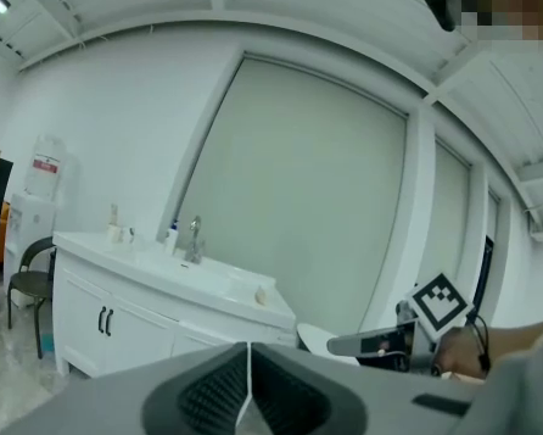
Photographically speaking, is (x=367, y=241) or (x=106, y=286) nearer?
(x=106, y=286)

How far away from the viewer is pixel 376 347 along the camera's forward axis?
17.6cm

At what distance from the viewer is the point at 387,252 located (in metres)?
1.308

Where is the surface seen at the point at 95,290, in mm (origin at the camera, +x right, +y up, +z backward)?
(-672, -251, -481)

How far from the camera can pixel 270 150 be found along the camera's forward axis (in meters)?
1.316

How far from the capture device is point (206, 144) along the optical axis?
1271 millimetres

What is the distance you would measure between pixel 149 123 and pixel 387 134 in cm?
187.5

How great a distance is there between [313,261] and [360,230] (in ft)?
1.424

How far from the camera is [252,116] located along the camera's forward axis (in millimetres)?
1344

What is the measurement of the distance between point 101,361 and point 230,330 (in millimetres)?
620

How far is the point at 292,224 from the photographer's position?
49.48 inches

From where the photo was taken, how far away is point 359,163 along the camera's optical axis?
139.2 cm

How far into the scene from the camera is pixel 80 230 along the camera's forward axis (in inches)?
36.41

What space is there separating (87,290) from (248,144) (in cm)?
127.5

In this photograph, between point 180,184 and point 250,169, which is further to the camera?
point 250,169

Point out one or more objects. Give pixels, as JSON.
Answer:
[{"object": "counter", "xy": [167, 273]}]

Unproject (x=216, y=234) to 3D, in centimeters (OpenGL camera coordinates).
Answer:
(-36.8, -10.8, -118.4)
